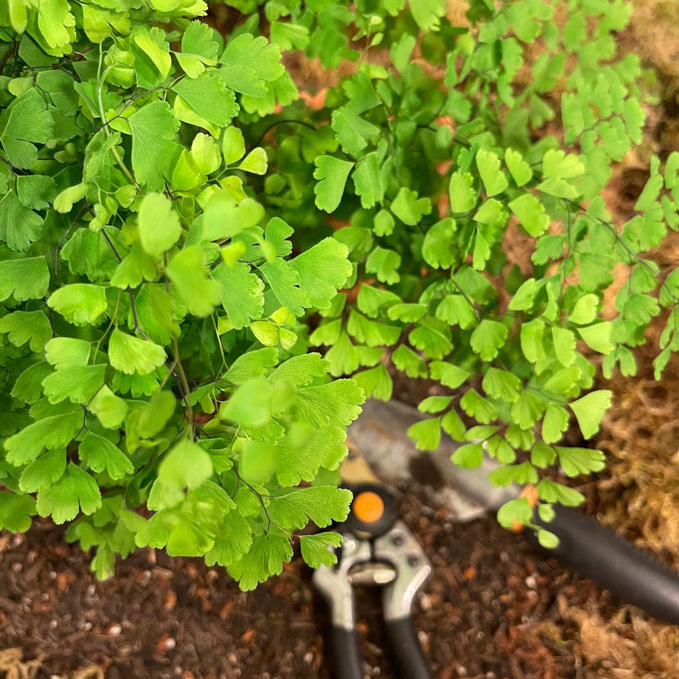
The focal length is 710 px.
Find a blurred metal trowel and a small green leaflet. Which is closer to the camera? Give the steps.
Blurred metal trowel: pixel (412, 464), depth ≈ 41.8 cm
Small green leaflet: pixel (69, 496), depth ≈ 23.2 cm
Depths: 23.2 < 41.8
Closer to the camera: small green leaflet
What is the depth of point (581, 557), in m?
0.376
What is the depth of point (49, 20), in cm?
21.8
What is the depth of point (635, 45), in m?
0.391
